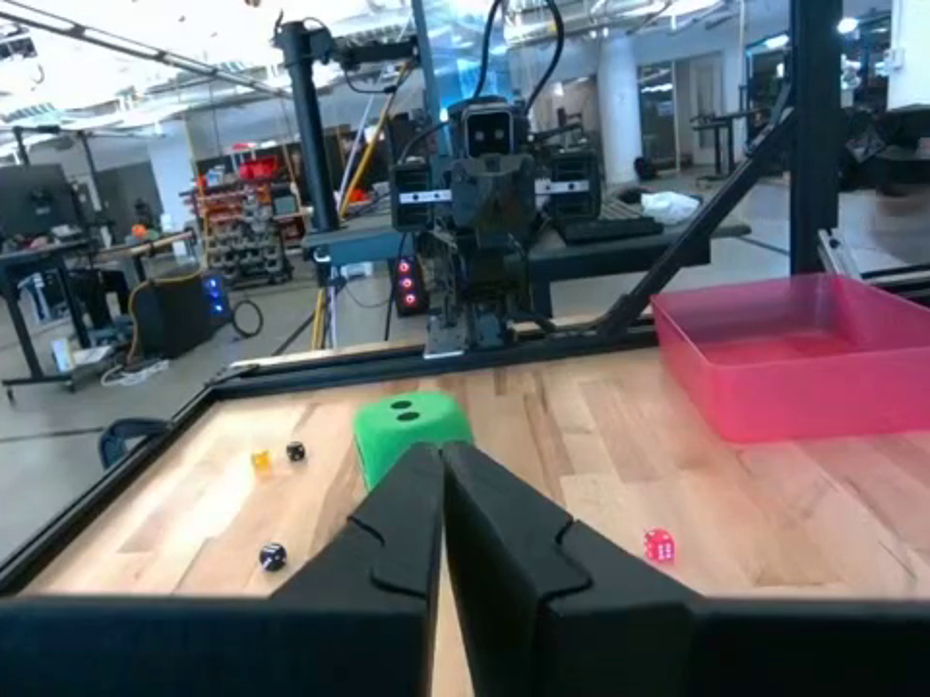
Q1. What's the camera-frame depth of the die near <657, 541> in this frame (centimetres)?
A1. 37.7 centimetres

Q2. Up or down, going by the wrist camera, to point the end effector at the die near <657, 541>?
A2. down

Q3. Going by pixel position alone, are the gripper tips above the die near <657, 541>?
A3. yes

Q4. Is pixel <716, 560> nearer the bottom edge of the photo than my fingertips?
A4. yes

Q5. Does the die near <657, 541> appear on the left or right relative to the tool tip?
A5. right

